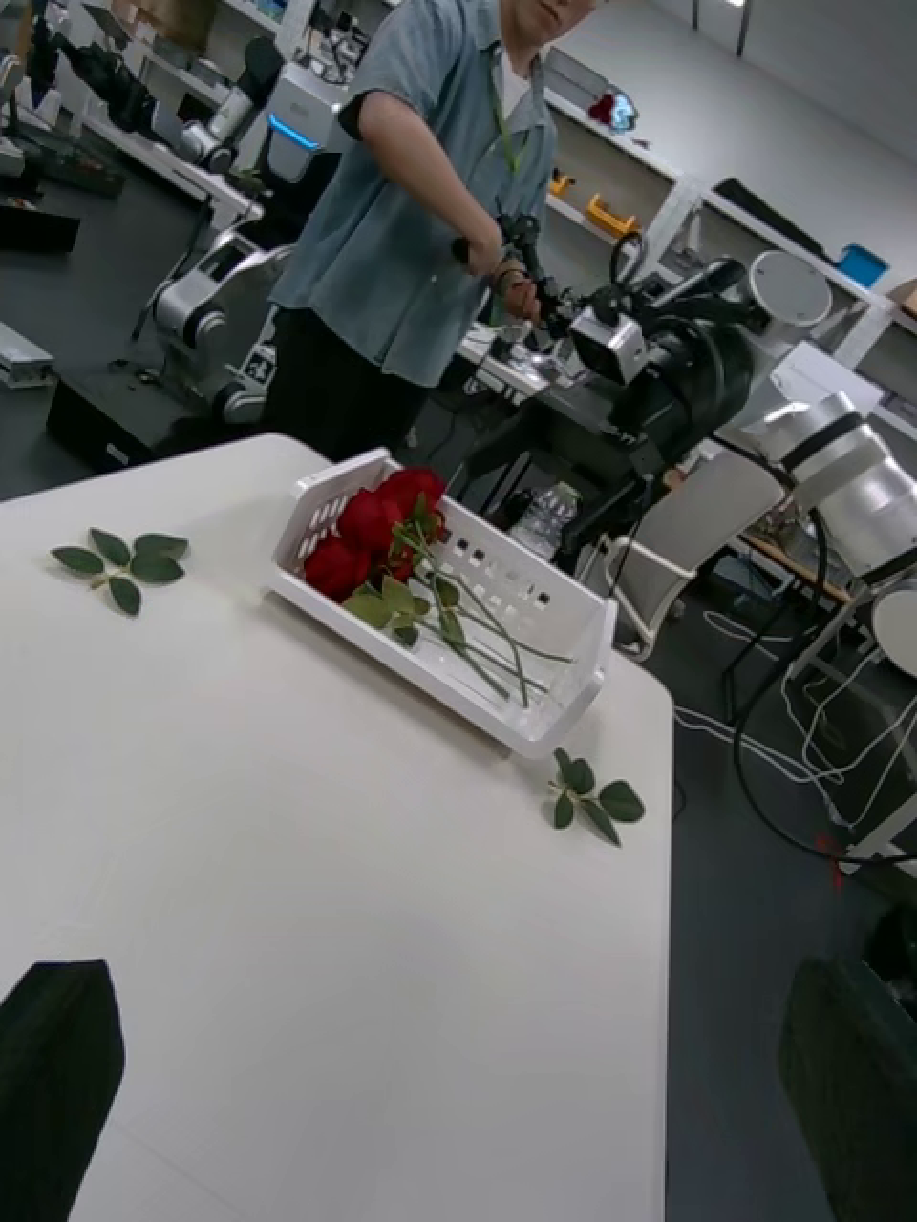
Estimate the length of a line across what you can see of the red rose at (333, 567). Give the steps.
Real span ≈ 6.1 cm
Endpoints: (310, 556), (362, 581)
Apparent span = sqrt((362 - 310)^2 + (581 - 556)^2) = 58 px
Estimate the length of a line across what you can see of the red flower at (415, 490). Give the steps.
Real span ≈ 6.0 cm
Endpoints: (397, 472), (433, 508)
Apparent span = sqrt((433 - 397)^2 + (508 - 472)^2) = 51 px
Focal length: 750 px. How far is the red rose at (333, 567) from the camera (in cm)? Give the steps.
Distance = focal length * real span / apparent span = 750 * 6.1 / 58 = 78.9 cm
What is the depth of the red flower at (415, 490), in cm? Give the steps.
Distance = focal length * real span / apparent span = 750 * 6.0 / 51 = 88.2 cm
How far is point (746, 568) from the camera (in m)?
4.536
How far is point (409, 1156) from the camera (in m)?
0.412
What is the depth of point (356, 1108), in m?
0.418
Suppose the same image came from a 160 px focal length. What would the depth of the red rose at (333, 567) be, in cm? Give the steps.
Distance = focal length * real span / apparent span = 160 * 6.1 / 58 = 16.8 cm
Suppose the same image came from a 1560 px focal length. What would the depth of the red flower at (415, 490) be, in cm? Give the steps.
Distance = focal length * real span / apparent span = 1560 * 6.0 / 51 = 183.5 cm
